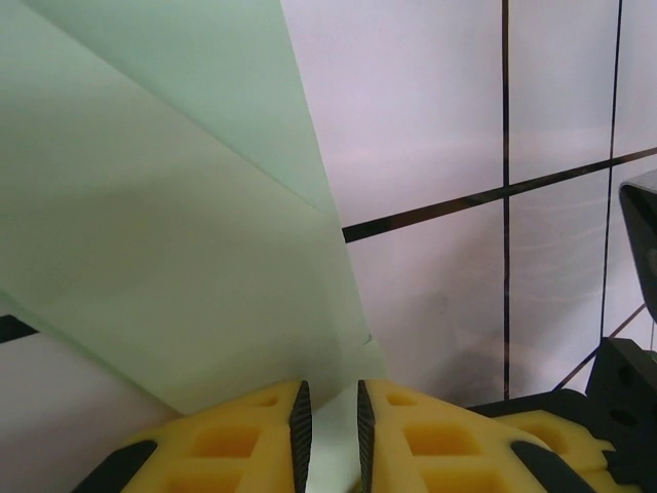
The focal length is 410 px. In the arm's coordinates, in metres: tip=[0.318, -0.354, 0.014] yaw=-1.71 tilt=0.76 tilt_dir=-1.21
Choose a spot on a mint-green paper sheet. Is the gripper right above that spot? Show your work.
Mint-green paper sheet: pixel (154, 251)
Going straight down, the gripper lands at: (315, 387)
Offset right in the image ≈ -0.036 m
Offset up in the image ≈ 0.036 m
Image right, in the arm's axes = (cos(yaw), sin(yaw)) = (cos(-1.71), sin(-1.71)) = (-0.139, -0.990)
Image up, in the arm's axes = (-sin(yaw), cos(yaw)) = (0.990, -0.139)
Move = offset right × image right + offset up × image up = -0.036 × (-0.139, -0.990) + 0.036 × (0.990, -0.139) = (0.041, 0.031) m
Goal = tip + move = (0.318, -0.354) + (0.041, 0.031) = (0.359, -0.323) m
Length of the move = √(0.041² + 0.031²) = 0.051 m
Lined up (within 0.02 m)? 0.051 ≥ 0.02, so no
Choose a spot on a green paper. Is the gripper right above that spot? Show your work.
Green paper: pixel (216, 59)
Going straight down, the gripper lands at: (315, 387)
Offset right in the image ≈ -0.024 m
Offset up in the image ≈ 0.070 m
Image right, in the arm's axes = (cos(yaw), sin(yaw)) = (cos(-1.71), sin(-1.71)) = (-0.139, -0.990)
Image up, in the arm's axes = (-sin(yaw), cos(yaw)) = (0.990, -0.139)
Move = offset right × image right + offset up × image up = -0.024 × (-0.139, -0.990) + 0.070 × (0.990, -0.139) = (0.073, 0.014) m
Goal = tip + move = (0.318, -0.354) + (0.073, 0.014) = (0.391, -0.340) m
Length of the move = √(0.073² + 0.014²) = 0.074 m
Lined up (within 0.02 m)? 0.074 ≥ 0.02, so no
